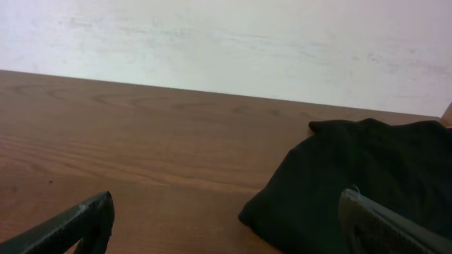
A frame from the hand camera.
(1) Quick one: depth of the black fabric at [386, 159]?
Solution: 39.8 cm
(2) What left-right shift would put the TCP in line with the black fabric?
Solution: 28.4 cm to the right
